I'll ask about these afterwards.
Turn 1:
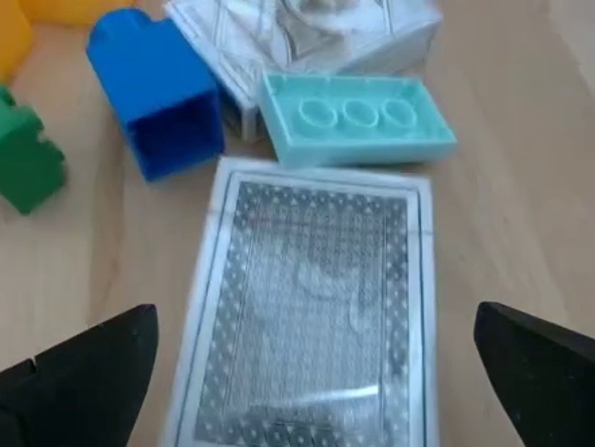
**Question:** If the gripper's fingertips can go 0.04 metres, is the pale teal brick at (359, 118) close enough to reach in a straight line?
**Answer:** No.

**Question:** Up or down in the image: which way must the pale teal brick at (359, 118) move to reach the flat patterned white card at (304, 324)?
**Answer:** down

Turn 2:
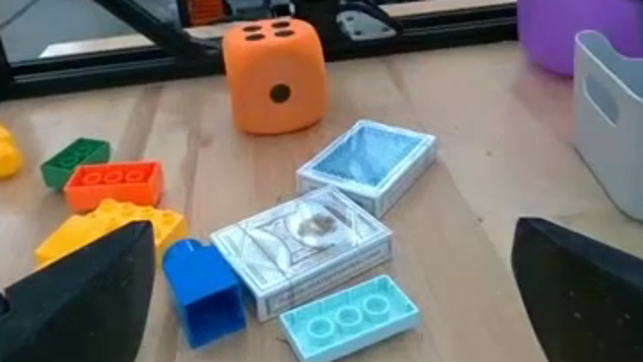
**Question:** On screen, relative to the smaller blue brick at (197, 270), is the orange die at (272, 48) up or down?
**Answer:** up

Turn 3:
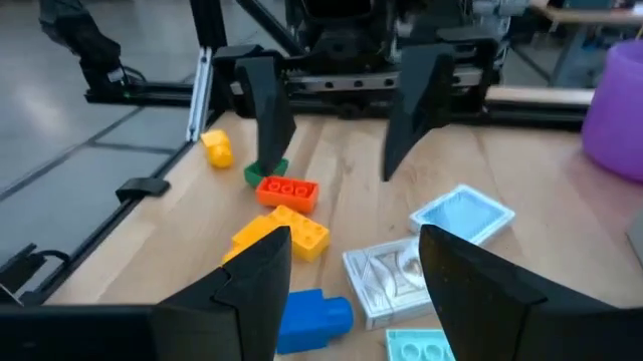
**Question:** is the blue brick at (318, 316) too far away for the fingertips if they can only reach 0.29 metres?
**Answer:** No.

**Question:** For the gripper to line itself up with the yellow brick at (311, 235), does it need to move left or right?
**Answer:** left

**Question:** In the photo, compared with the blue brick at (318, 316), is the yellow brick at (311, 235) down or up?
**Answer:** up

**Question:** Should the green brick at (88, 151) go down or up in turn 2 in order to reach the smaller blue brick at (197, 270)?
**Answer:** down

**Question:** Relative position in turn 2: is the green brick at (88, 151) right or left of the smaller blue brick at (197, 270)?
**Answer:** left

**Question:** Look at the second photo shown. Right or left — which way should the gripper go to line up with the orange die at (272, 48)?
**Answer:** left

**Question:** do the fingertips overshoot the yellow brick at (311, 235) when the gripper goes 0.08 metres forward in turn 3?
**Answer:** No.

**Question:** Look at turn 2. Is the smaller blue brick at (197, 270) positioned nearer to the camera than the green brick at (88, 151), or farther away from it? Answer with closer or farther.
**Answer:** closer

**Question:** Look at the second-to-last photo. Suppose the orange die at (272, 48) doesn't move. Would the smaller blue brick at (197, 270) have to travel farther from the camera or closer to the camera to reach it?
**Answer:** farther

